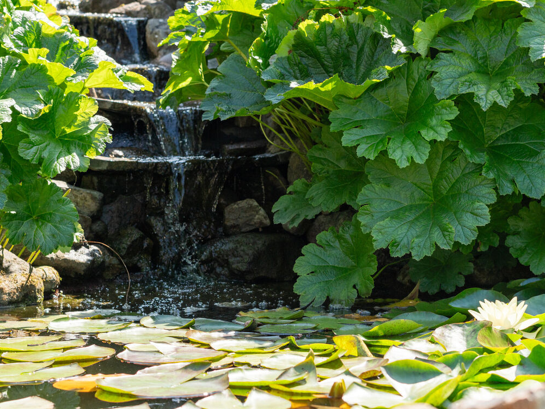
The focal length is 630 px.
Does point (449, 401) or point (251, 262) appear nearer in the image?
point (449, 401)

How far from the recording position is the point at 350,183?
9.30ft

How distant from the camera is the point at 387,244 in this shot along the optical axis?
2.55 meters

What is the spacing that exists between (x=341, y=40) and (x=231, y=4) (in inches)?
22.4

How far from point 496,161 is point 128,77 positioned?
1.65 metres

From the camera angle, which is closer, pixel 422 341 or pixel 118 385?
pixel 118 385

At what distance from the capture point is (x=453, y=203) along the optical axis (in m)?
2.44

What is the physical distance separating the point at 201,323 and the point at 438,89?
1240 millimetres

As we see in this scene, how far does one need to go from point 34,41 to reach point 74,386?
1724 mm

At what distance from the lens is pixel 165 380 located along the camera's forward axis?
1.59 m

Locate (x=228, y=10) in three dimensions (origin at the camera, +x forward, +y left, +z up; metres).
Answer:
(2.87, 0.20, 0.89)

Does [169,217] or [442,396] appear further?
[169,217]

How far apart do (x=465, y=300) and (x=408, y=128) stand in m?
0.67

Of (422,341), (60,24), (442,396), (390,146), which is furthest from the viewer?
(60,24)

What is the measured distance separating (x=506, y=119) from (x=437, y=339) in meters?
1.15

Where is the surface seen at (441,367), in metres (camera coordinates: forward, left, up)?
(1.52, -0.40, -0.39)

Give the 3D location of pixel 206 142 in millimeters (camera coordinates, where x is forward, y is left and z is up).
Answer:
(5155, 541, 509)

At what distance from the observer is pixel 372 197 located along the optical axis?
2.50 metres

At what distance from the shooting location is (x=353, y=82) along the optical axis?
2.65 m

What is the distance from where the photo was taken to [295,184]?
9.90 feet

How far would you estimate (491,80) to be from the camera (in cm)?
244

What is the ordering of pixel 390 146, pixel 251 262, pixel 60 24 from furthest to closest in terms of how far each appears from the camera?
pixel 251 262
pixel 60 24
pixel 390 146

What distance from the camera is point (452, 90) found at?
93.2 inches
